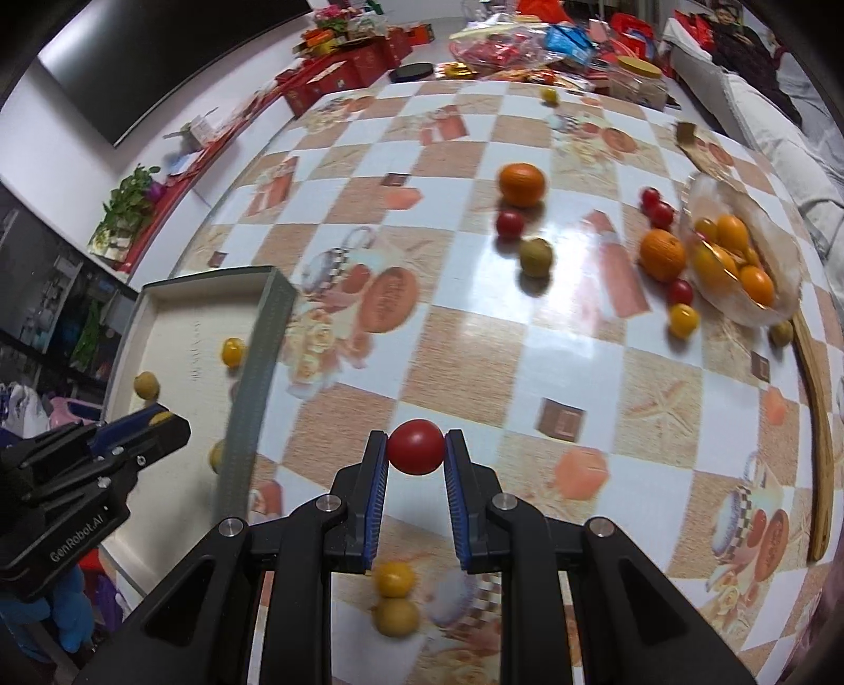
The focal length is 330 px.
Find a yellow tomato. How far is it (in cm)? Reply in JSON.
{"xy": [392, 579], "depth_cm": 13.8}
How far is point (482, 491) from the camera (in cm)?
8.6
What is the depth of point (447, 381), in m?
0.188
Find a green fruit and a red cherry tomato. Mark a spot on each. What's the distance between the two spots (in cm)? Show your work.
Green fruit: pixel (535, 256), depth: about 18.2 cm
Red cherry tomato: pixel (418, 447), depth: about 11.2 cm
Offset across the image: about 11.9 cm
Depth offset = 18.2 - 11.2 = 7.0 cm
Total distance = sqrt(offset across the image^2 + depth offset^2) = sqrt(11.9^2 + 7.0^2) = 13.8 cm
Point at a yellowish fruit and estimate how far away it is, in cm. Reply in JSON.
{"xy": [395, 616], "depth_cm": 12.5}
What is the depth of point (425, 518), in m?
0.162
